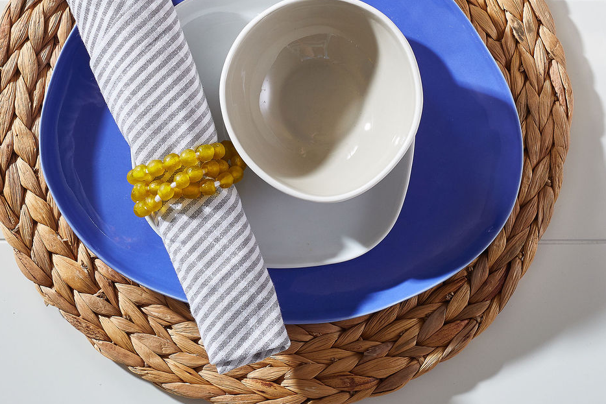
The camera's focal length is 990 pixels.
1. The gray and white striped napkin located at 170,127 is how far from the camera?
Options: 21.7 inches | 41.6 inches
21.7 inches
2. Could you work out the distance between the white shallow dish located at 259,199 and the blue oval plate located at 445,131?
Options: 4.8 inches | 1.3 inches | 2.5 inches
4.8 inches
